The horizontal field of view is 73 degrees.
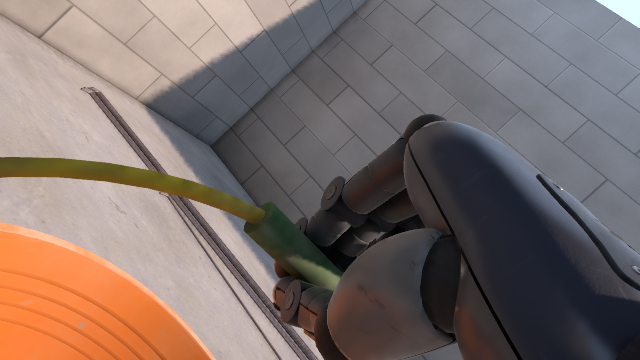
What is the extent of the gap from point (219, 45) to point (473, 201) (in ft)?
8.34

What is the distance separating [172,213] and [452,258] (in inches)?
60.78

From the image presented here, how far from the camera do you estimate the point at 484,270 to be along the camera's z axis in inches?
3.33

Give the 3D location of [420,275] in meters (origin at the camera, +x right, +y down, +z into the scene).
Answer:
(0.023, 0.021, 0.096)

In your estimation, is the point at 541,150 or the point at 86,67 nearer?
the point at 86,67

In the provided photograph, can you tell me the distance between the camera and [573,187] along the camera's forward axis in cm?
238.2

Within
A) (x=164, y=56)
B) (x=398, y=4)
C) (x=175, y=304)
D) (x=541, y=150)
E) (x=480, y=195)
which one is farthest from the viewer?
(x=398, y=4)

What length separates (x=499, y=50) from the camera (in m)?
2.69

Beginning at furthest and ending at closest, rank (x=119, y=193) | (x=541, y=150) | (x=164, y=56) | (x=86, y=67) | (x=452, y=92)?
(x=452, y=92) > (x=541, y=150) > (x=164, y=56) > (x=86, y=67) > (x=119, y=193)

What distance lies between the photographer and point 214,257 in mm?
1544

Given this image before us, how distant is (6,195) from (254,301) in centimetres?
87.3

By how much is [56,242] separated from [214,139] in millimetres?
2864

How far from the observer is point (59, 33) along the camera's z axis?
181.3 cm

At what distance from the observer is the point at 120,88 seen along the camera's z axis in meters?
2.22

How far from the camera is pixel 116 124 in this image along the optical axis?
1739 millimetres

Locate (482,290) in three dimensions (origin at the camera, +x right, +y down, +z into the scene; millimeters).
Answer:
(31, 21, 83)

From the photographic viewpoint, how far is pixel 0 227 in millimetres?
241

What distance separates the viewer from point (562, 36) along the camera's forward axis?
8.540ft

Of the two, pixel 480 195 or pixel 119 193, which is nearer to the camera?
pixel 480 195

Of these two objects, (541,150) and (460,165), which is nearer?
(460,165)

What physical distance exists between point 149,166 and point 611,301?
177.1 centimetres

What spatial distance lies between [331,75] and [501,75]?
1.09 meters

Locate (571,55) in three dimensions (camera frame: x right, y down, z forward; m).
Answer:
(1.500, -0.743, 2.561)
